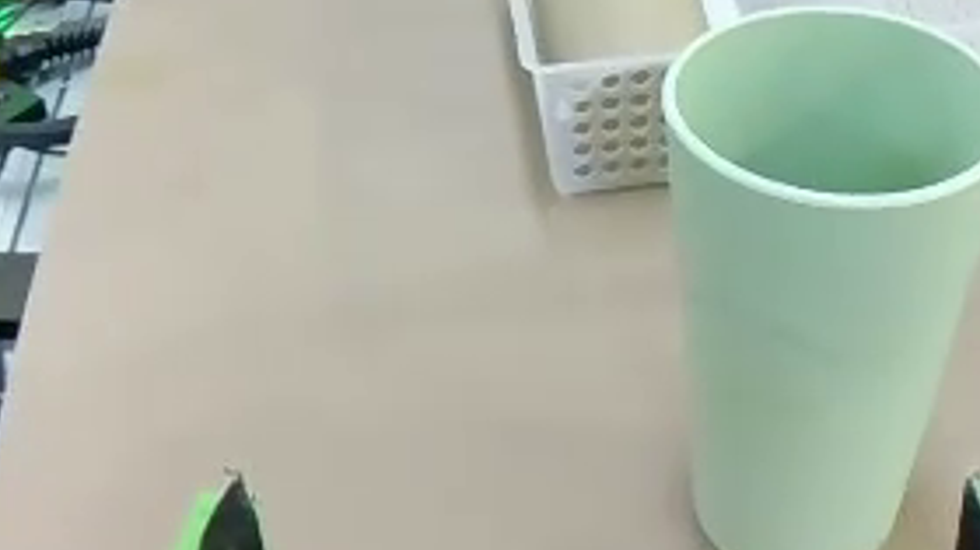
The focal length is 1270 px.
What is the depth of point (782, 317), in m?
0.301
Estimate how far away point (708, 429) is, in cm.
35.4
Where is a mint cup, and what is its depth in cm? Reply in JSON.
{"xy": [831, 285], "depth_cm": 28.9}
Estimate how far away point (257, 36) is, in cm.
64.9
